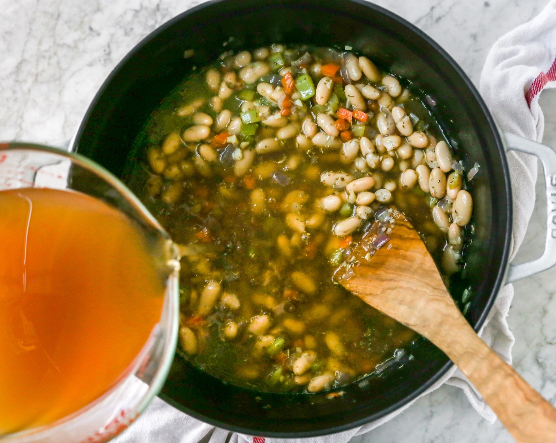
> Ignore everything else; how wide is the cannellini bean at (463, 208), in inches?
Looks like 0.4 in.
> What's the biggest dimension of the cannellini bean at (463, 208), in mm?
Looks like 18 mm.
